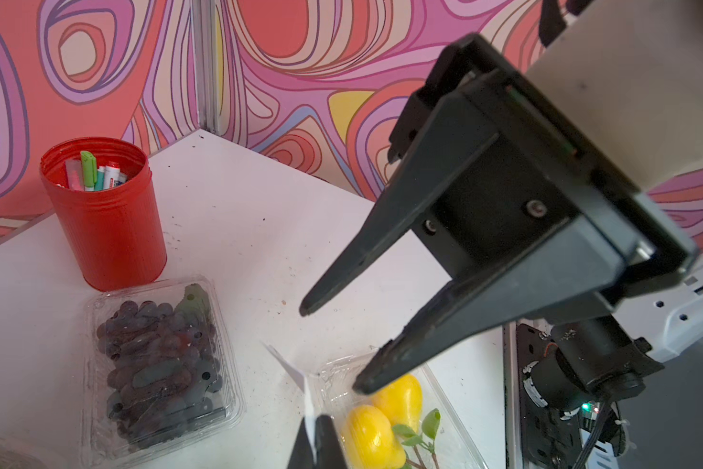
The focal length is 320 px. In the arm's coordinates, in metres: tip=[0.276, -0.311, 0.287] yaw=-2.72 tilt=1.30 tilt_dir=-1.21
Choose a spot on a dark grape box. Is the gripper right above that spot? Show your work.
Dark grape box: pixel (161, 379)
Going straight down, the gripper lands: below the image
Offset right in the image ≈ -0.107 m
Offset up in the image ≈ 0.111 m
Image right, in the arm's axes = (cos(yaw), sin(yaw)) = (cos(-2.72), sin(-2.72)) = (-0.912, -0.409)
Image up, in the arm's axes = (-sin(yaw), cos(yaw)) = (0.409, -0.912)
Move = offset right × image right + offset up × image up = -0.107 × (-0.912, -0.409) + 0.111 × (0.409, -0.912) = (0.143, -0.057) m
Goal = tip + move = (0.276, -0.311) + (0.143, -0.057) = (0.419, -0.368) m
Length of the move = √(0.143² + (-0.057)²) = 0.154 m
Lined up (within 0.02 m)? 0.154 ≥ 0.02, so no
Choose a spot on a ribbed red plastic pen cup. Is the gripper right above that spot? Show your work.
Ribbed red plastic pen cup: pixel (110, 221)
Going straight down, the gripper lands: below the image
Offset right in the image ≈ -0.204 m
Offset up in the image ≈ 0.254 m
Image right, in the arm's axes = (cos(yaw), sin(yaw)) = (cos(-2.72), sin(-2.72)) = (-0.912, -0.409)
Image up, in the arm's axes = (-sin(yaw), cos(yaw)) = (0.409, -0.912)
Move = offset right × image right + offset up × image up = -0.204 × (-0.912, -0.409) + 0.254 × (0.409, -0.912) = (0.290, -0.148) m
Goal = tip + move = (0.276, -0.311) + (0.290, -0.148) = (0.566, -0.459) m
Length of the move = √(0.290² + (-0.148)²) = 0.326 m
Lined up (within 0.02 m)? 0.326 ≥ 0.02, so no
